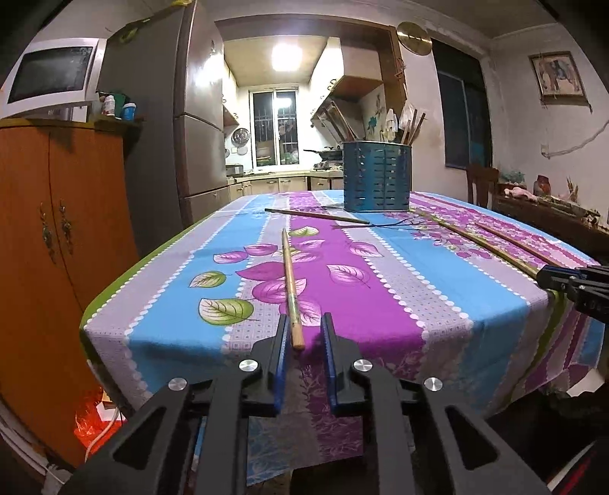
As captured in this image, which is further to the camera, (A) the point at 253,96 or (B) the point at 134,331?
(A) the point at 253,96

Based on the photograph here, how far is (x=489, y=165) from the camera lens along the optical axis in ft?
5.732

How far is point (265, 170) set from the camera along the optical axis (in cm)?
351.9

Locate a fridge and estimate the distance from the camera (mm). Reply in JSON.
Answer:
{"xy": [179, 114], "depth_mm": 719}

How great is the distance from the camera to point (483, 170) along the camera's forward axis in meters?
1.562

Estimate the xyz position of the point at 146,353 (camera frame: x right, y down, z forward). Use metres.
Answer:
(-0.104, 0.062, 0.121)

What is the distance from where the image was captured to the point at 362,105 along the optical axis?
211.3 cm

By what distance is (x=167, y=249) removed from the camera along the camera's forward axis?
0.957ft

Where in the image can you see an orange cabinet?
(50, 229)

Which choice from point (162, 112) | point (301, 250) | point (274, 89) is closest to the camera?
point (301, 250)

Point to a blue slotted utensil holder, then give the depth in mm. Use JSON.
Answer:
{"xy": [376, 177], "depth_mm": 427}

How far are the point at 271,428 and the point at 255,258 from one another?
0.168 metres

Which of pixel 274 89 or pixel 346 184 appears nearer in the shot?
pixel 346 184

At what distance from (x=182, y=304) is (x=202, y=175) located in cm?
96.6

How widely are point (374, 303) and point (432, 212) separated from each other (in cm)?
40.7

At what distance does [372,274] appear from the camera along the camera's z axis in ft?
0.659

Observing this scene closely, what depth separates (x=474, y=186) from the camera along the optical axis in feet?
5.411

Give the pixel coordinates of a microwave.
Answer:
[50, 76]

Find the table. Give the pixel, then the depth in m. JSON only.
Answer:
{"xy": [438, 289], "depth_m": 0.167}

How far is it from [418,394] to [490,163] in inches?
109.52

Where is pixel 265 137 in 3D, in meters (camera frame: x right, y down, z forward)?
(-0.616, -1.951, 3.370)

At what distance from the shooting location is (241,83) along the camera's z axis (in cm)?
276.9
